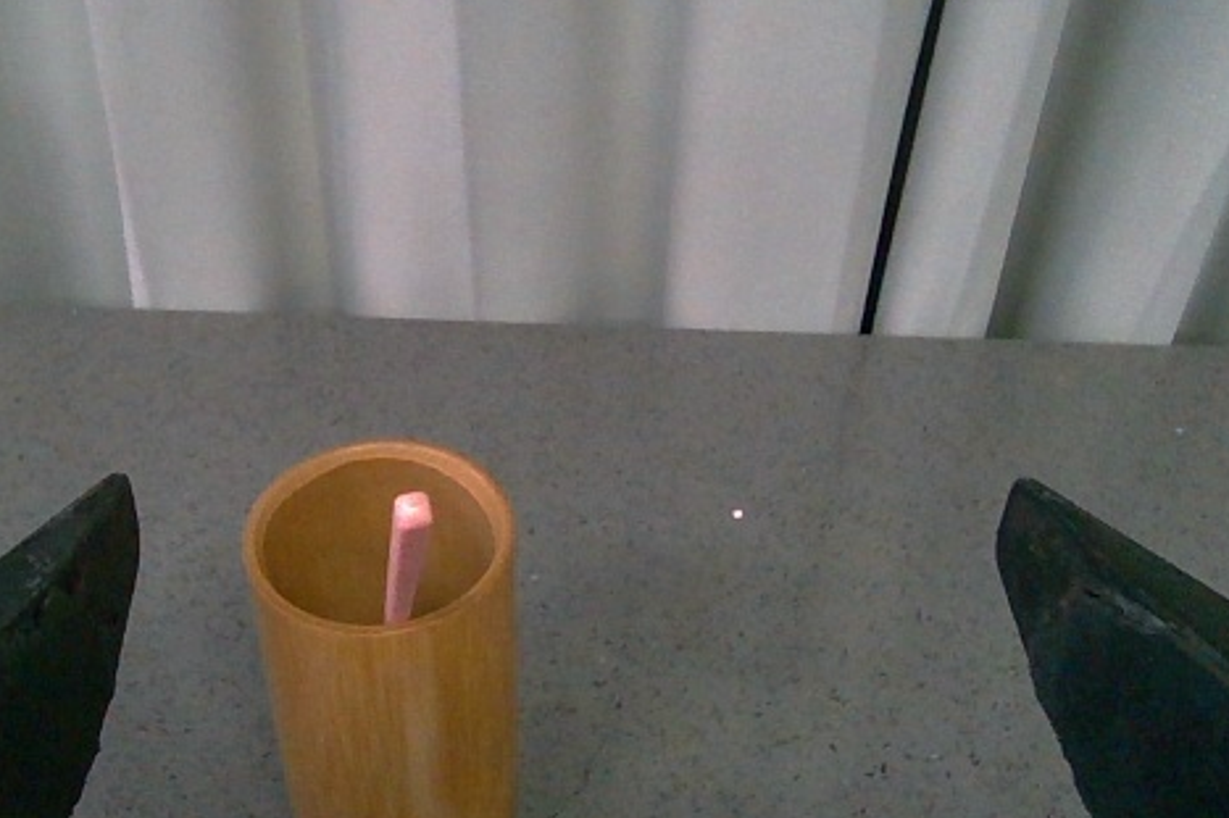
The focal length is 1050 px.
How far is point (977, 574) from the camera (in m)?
0.461
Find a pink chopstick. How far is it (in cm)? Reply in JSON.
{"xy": [411, 514], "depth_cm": 21.1}
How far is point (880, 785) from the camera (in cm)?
37.2
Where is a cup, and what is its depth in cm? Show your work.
Pixel: (393, 716)
Opposite edges: (264, 665), (514, 665)
Size in the image = 514 - 264 = 250 px
Physical size ≈ 7.4 cm
Distance = focal length × physical size / size in the image = 1050 × 7.4 / 250 = 31.1 cm
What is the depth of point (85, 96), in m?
0.617
